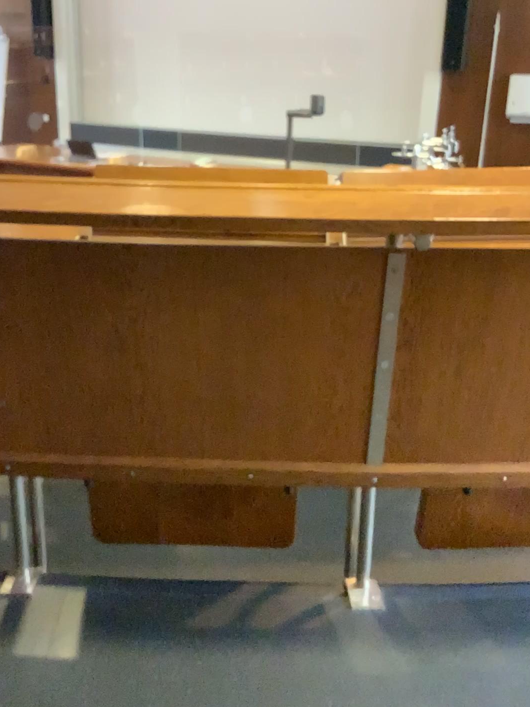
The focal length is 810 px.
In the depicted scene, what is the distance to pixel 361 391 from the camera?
4.55 feet

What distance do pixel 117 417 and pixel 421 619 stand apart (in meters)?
0.66

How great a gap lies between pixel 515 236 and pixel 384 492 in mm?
1085

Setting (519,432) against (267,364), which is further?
(519,432)

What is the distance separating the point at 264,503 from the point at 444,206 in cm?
73

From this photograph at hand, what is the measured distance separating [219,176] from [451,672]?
2.93 feet

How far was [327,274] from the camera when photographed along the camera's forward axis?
4.22ft

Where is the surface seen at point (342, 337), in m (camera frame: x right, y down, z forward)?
(0.13, -0.03, 1.34)

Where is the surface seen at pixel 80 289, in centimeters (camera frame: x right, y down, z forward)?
(-30, -10, 130)

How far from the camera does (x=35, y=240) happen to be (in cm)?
130

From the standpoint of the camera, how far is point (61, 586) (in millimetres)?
1536

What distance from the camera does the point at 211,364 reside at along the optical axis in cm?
136

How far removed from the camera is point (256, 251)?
1264mm

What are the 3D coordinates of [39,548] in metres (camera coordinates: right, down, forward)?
(-0.52, 0.44, 1.85)

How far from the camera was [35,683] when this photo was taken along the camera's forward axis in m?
1.31

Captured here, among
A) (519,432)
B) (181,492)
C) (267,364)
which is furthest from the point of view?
(181,492)

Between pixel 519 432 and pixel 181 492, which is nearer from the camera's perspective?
pixel 519 432

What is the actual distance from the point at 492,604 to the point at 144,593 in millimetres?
648

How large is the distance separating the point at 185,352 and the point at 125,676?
531 mm

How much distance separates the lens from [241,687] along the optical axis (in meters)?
1.33

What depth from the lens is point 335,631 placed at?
1462mm

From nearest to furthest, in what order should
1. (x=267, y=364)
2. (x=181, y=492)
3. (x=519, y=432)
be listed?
(x=267, y=364), (x=519, y=432), (x=181, y=492)
